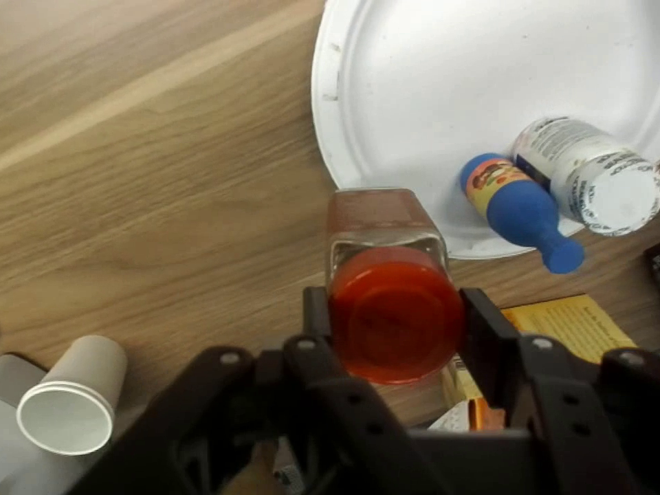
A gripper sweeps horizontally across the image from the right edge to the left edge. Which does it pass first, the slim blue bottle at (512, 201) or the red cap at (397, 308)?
The slim blue bottle
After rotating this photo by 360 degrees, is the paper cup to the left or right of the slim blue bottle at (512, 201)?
Left
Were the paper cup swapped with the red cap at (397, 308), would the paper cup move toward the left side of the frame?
No
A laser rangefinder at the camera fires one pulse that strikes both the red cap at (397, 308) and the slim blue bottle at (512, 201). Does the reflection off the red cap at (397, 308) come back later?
No
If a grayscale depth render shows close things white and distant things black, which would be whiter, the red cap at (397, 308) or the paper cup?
The red cap
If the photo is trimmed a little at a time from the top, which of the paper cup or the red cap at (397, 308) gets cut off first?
The red cap
